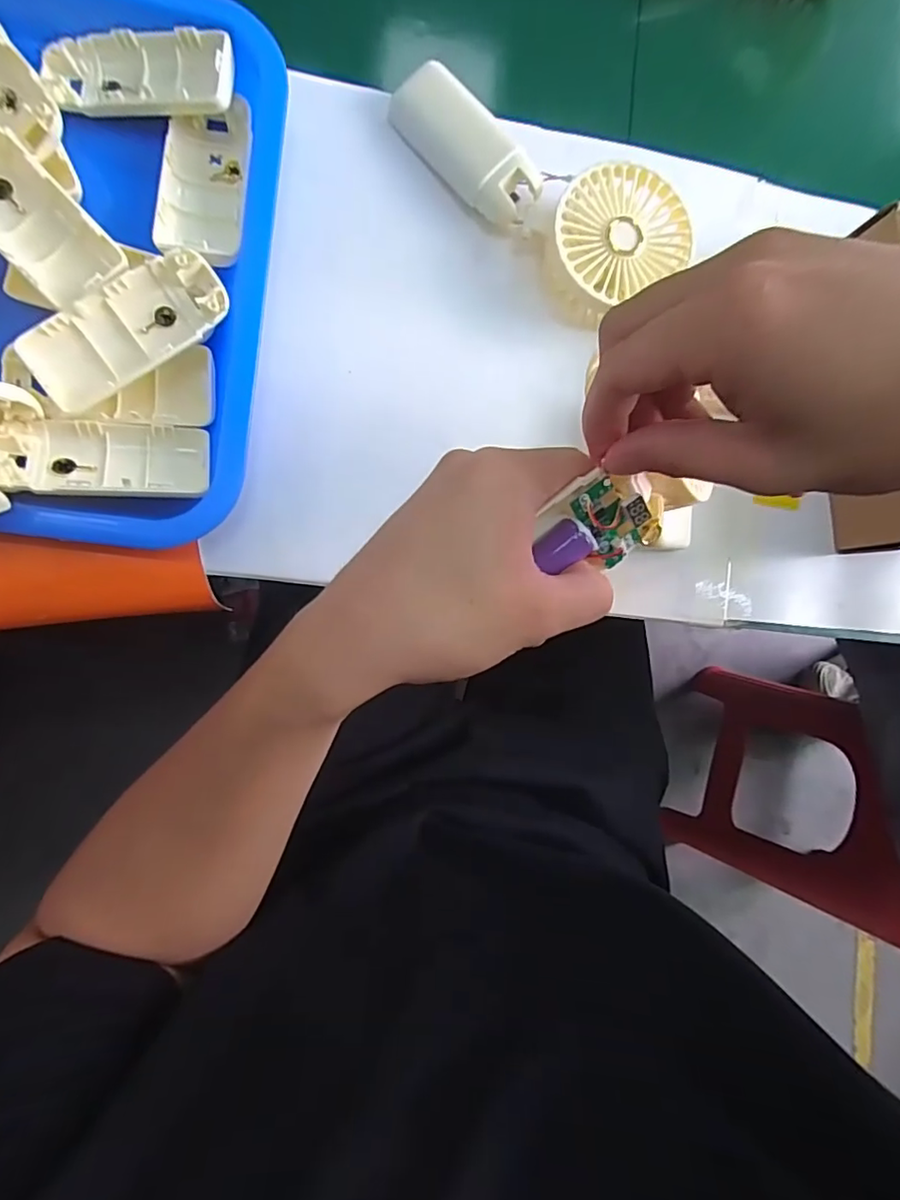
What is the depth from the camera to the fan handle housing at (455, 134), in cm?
34.3
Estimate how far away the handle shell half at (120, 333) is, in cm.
30.0
